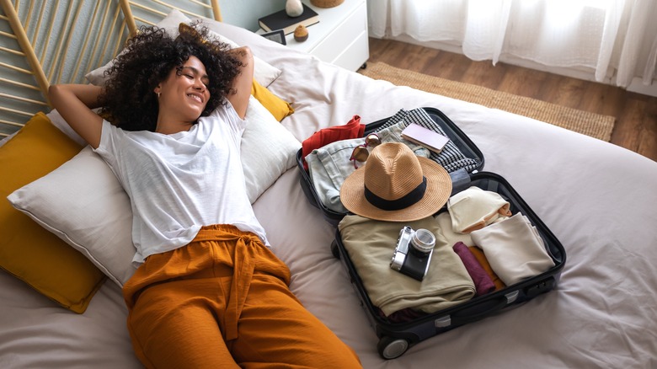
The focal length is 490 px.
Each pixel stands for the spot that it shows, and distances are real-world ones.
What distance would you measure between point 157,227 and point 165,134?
366 millimetres

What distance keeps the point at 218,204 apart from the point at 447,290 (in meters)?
0.70

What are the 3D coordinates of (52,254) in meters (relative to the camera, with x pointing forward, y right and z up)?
(1.39, -0.77, -0.20)

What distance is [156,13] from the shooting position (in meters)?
2.20

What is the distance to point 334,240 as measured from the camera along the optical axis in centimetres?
143

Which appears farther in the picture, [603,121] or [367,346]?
[603,121]

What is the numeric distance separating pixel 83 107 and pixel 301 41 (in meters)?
1.17

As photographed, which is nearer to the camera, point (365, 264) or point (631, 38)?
point (365, 264)

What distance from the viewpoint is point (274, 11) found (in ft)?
9.26

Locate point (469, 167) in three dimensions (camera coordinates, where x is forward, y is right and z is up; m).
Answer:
(1.53, 0.44, 0.05)

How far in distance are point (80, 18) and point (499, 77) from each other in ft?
7.08

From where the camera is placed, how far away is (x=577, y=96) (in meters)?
2.63

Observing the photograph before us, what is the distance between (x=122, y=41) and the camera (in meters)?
2.09

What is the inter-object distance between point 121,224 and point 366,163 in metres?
0.73

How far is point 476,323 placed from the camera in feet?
4.03

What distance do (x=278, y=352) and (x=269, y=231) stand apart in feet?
1.51

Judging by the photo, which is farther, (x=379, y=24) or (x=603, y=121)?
(x=379, y=24)

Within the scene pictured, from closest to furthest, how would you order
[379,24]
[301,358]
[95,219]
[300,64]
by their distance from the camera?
1. [301,358]
2. [95,219]
3. [300,64]
4. [379,24]

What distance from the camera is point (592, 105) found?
2559mm

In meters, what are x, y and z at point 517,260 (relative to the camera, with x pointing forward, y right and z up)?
(1.23, 0.47, -0.19)

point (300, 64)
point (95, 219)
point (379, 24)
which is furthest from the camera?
point (379, 24)

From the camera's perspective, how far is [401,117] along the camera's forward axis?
5.64 ft

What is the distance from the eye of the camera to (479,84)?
2.83 meters
